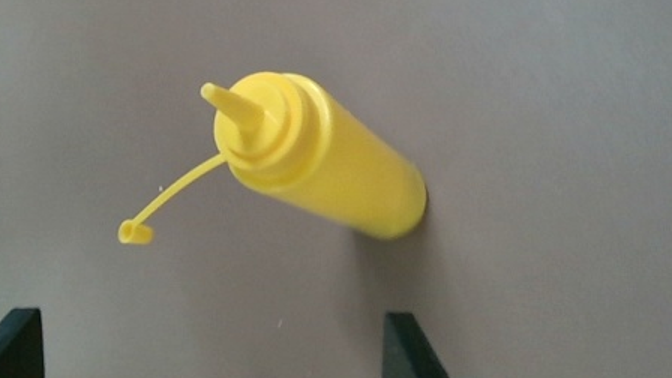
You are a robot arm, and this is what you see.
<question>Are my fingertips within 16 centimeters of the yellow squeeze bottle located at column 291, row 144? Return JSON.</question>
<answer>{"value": true}</answer>
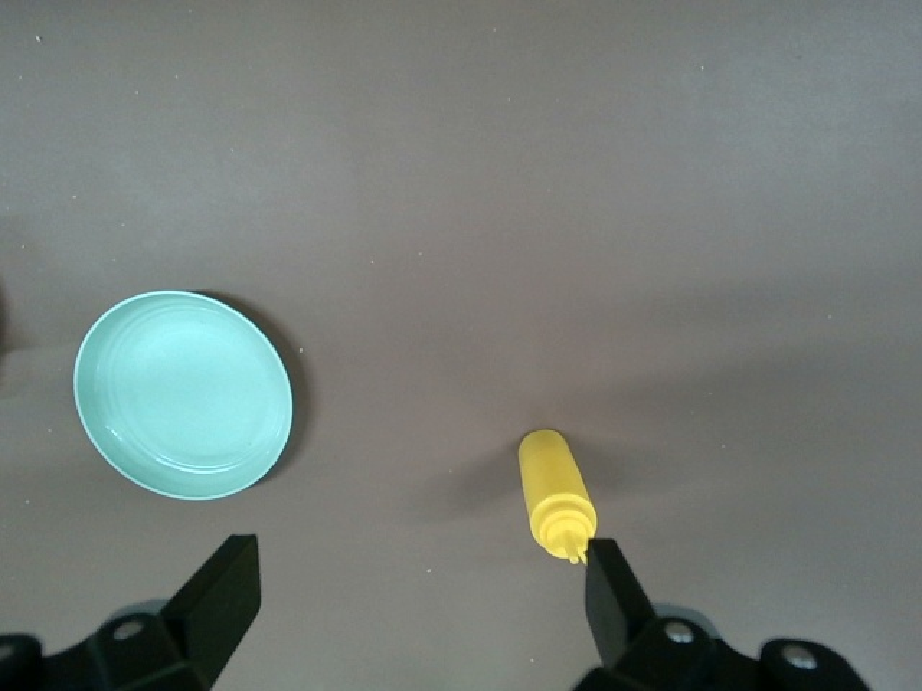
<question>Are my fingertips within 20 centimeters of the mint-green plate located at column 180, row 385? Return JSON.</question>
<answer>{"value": false}</answer>
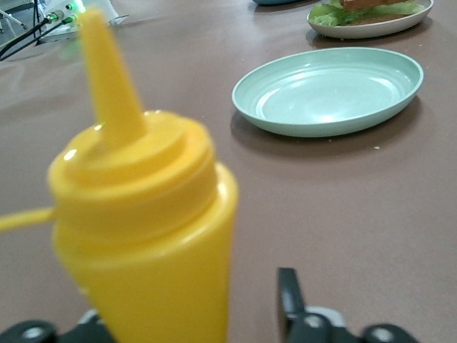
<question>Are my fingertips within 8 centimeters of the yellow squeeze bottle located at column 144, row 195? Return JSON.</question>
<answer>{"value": false}</answer>
